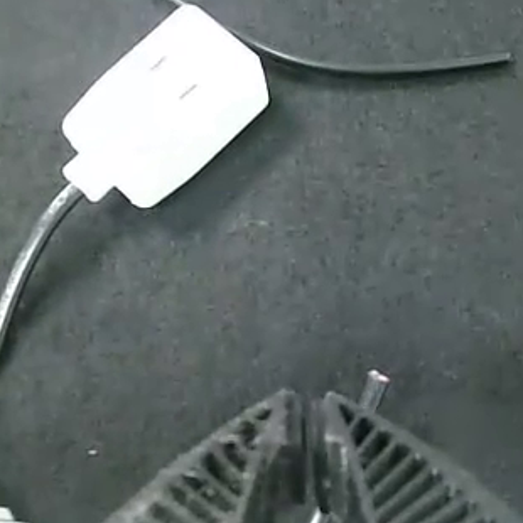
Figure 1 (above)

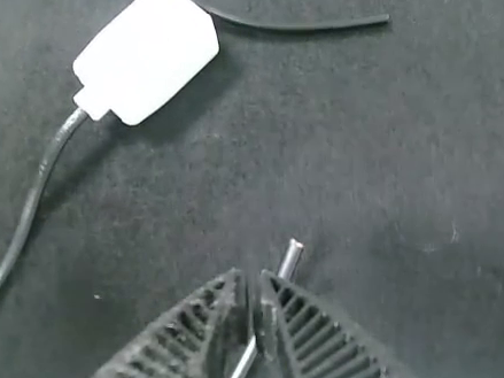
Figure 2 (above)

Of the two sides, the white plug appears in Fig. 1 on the left.
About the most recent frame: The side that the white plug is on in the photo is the left.
